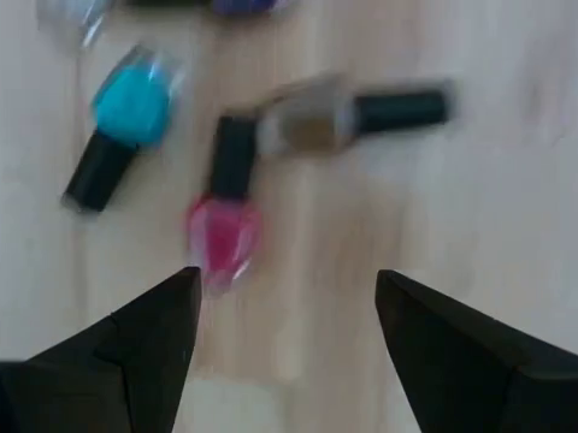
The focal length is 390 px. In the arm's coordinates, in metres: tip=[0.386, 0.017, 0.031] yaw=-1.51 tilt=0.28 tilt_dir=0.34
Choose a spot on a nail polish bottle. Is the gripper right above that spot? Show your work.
Nail polish bottle: at (223, 217)
Where the gripper would land: (286, 256)
Offset right in the image ≈ -0.023 m
Offset up in the image ≈ 0.015 m
Image right, in the arm's axes = (cos(yaw), sin(yaw)) = (cos(-1.51), sin(-1.51)) = (0.061, -0.998)
Image up, in the arm's axes = (-sin(yaw), cos(yaw)) = (0.998, 0.061)
Move = offset right × image right + offset up × image up = -0.023 × (0.061, -0.998) + 0.015 × (0.998, 0.061) = (0.014, 0.024) m
New position = tip + move = (0.386, 0.017) + (0.014, 0.024) = (0.400, 0.041) m
Length of the move = √(0.014² + 0.024²) = 0.028 m
Lined up (within 0.02 m)? 0.028 ≥ 0.02, so no
